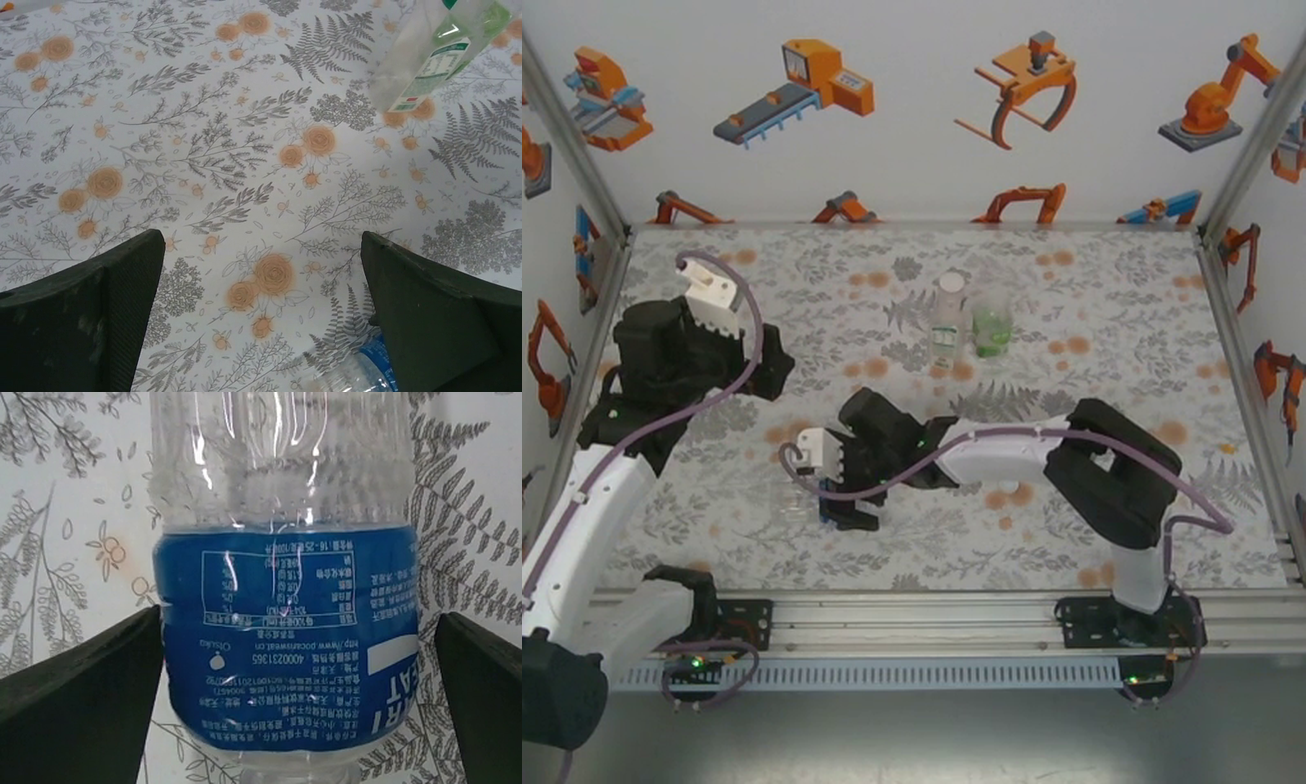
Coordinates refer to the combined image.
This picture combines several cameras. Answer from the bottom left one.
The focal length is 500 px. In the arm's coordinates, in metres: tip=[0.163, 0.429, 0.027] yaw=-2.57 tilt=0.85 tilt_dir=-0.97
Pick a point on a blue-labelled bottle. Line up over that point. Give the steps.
Blue-labelled bottle: at (285, 638)
Spot straight below the gripper: (300, 623)
Error right in the image: about -0.001 m
Error up in the image: about 0.004 m
Image right, in the arm's axes = (cos(yaw), sin(yaw)) = (cos(-2.57), sin(-2.57)) = (-0.841, -0.541)
Image up, in the arm's axes = (-sin(yaw), cos(yaw)) = (0.541, -0.841)
Move = error right * image right + error up * image up = -0.001 * (-0.841, -0.541) + 0.004 * (0.541, -0.841) = (0.003, -0.003) m
Target = tip + move = (0.163, 0.429) + (0.003, -0.003) = (0.166, 0.426) m
Distance to move = sqrt(0.003^2 + (-0.003)^2) = 0.004 m
Lined up to begin with (within 0.02 m)? 0.004 < 0.02, so yes
